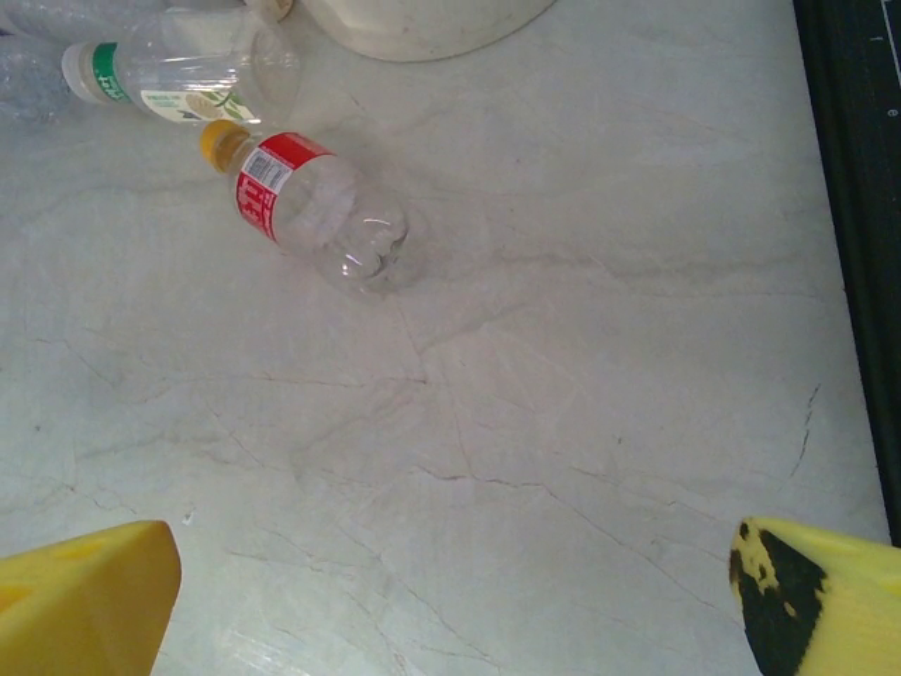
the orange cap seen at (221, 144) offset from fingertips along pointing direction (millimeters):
283
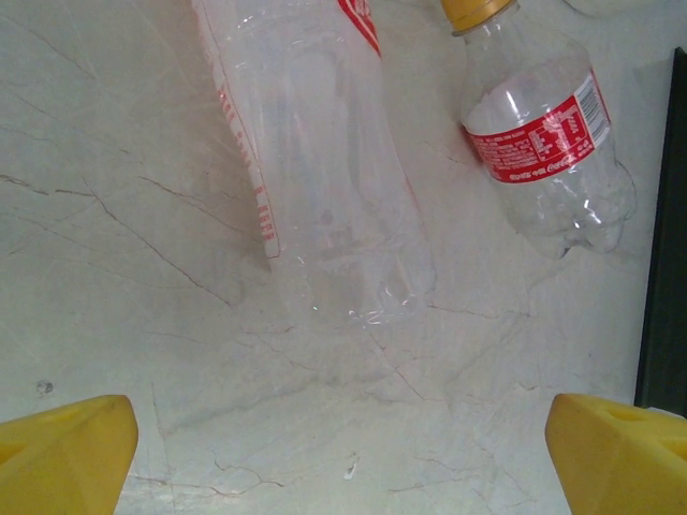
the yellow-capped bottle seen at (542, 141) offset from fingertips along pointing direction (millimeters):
129
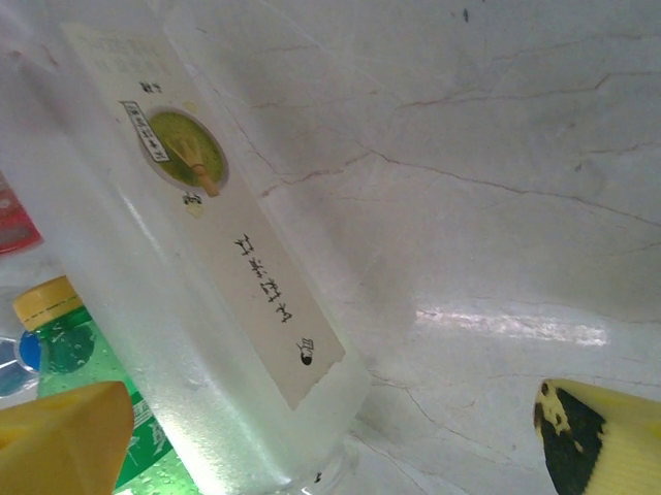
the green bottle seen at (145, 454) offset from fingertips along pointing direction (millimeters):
50
